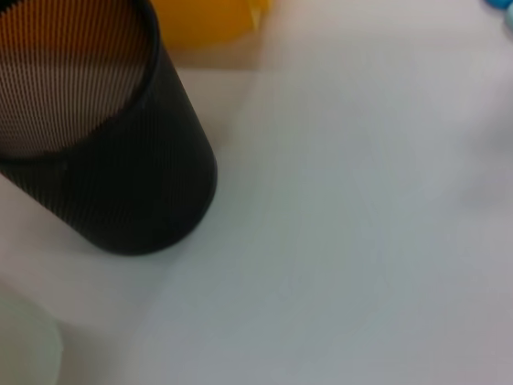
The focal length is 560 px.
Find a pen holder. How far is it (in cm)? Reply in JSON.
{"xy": [87, 137], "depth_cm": 17.7}
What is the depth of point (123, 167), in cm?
19.8
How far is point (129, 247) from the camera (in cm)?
25.9
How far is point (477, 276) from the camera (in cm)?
23.3
